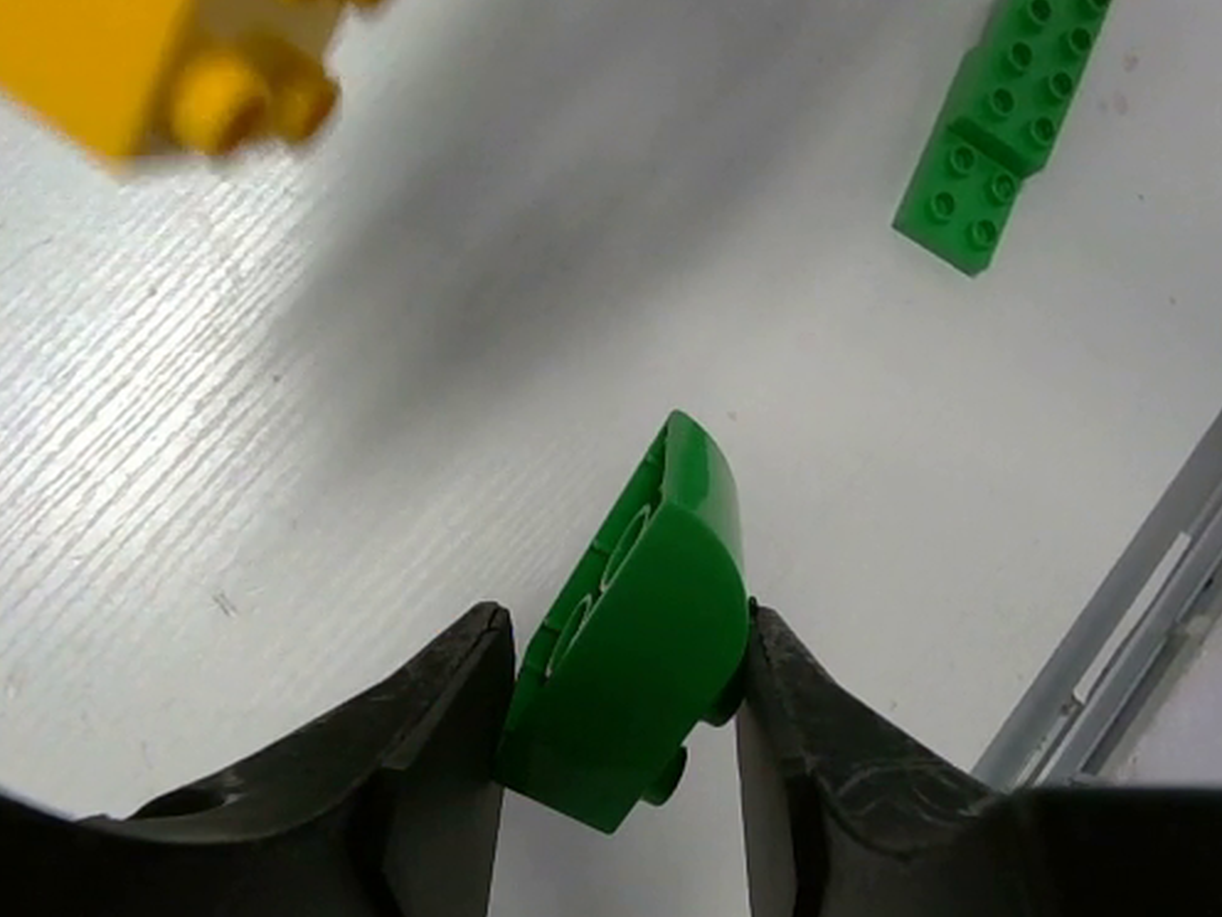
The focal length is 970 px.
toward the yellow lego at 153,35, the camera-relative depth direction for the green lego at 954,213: closer
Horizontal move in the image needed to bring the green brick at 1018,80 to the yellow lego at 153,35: left.
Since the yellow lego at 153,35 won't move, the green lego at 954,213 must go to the left in the image to meet it.
